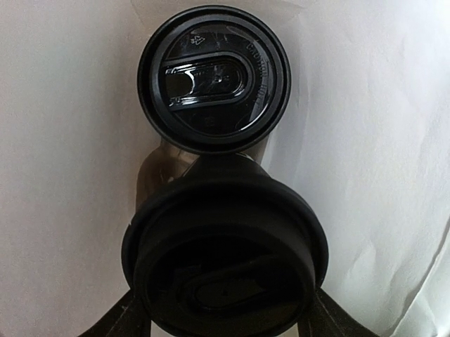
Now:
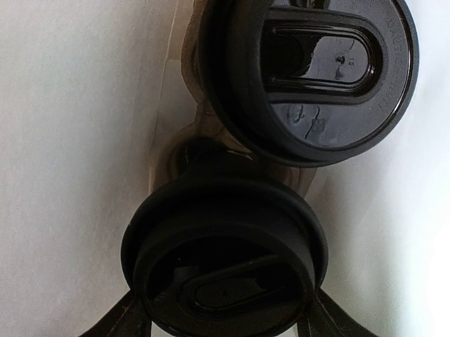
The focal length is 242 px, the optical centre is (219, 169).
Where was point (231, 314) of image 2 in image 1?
moved
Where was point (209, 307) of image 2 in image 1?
moved
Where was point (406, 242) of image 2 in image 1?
[342, 256]
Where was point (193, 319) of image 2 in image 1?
moved
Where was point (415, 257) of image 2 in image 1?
[348, 268]
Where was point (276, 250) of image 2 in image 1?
on the gripper
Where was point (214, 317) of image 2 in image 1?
moved
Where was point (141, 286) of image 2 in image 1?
on the gripper
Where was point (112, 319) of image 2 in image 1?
on the gripper
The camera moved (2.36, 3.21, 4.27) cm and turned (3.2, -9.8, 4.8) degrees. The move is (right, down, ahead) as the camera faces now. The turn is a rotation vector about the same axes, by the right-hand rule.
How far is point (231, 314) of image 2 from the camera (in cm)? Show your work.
In image 1: it moved, so can't triangulate
Estimated depth ~ 7.5 cm
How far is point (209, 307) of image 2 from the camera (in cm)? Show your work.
In image 1: it moved, so can't triangulate
Estimated depth ~ 7.6 cm
